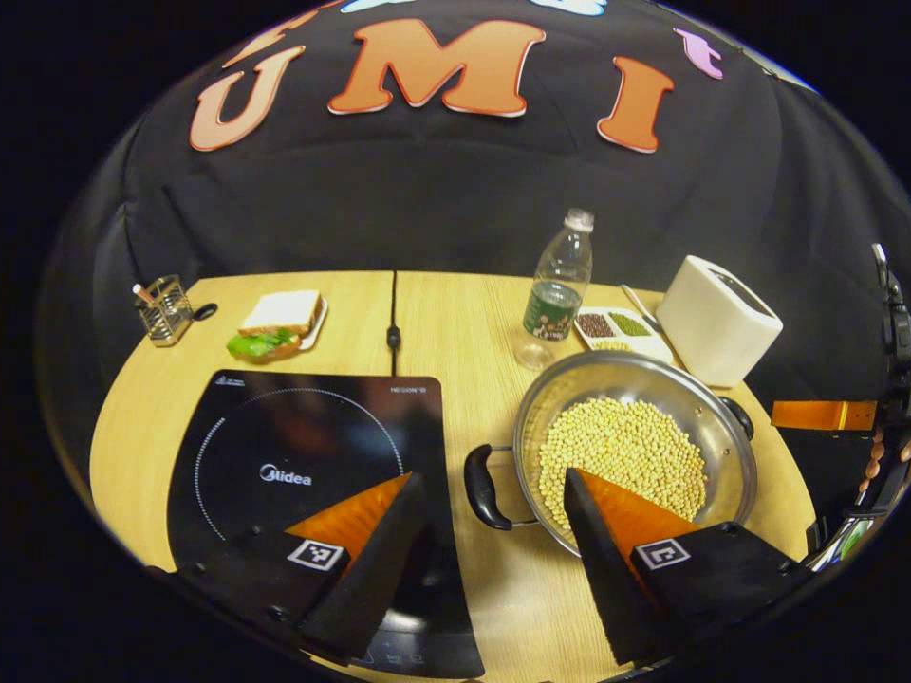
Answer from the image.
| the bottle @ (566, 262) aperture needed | 2.4 inches |
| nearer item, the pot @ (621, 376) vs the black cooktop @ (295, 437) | the black cooktop |
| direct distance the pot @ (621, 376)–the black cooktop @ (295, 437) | 14.5 inches |
